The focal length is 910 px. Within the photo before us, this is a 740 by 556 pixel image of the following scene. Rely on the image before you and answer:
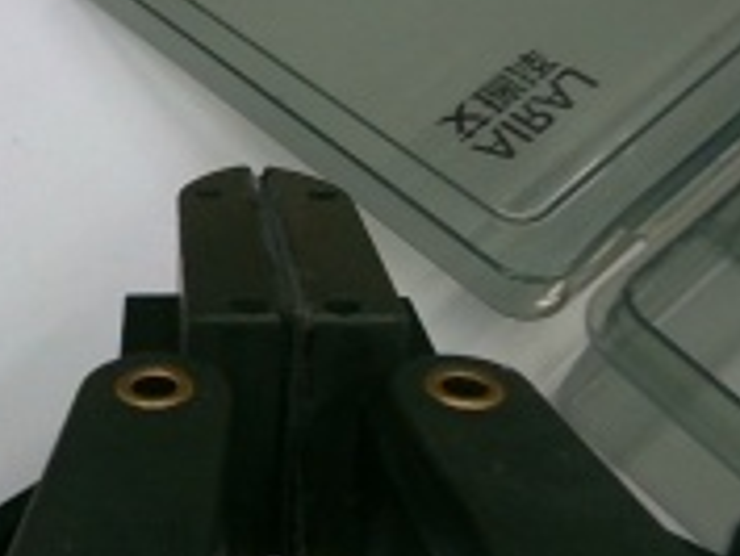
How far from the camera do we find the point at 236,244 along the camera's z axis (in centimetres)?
10.1

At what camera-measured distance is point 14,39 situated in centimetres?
19.1

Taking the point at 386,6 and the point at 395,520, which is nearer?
the point at 395,520

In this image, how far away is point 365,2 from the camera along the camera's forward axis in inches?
7.72

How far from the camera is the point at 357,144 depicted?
17.3 cm

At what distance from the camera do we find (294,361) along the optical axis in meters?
0.089

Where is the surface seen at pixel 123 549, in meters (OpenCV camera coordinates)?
(-0.016, 0.018, 0.059)

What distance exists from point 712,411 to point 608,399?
0.017 metres

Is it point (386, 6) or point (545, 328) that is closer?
point (545, 328)

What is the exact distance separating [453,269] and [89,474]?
0.333 ft

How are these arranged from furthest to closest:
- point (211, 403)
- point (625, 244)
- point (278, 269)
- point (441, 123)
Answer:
1. point (441, 123)
2. point (625, 244)
3. point (278, 269)
4. point (211, 403)

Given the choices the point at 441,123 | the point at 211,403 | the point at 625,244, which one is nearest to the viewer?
the point at 211,403

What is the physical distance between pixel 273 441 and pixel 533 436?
0.027m

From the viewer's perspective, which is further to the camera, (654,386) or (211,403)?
(654,386)

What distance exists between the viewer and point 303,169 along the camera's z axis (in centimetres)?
18.5

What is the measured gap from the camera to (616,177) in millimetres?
166

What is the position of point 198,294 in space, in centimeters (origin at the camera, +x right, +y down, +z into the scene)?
(-1.7, 0.2, 9.0)

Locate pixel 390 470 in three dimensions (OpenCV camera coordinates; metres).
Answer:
(0.001, 0.017, 0.081)

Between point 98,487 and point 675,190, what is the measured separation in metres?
0.124

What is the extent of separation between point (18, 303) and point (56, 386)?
0.062 ft

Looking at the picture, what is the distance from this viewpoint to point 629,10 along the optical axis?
200 mm

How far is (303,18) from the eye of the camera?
0.191m
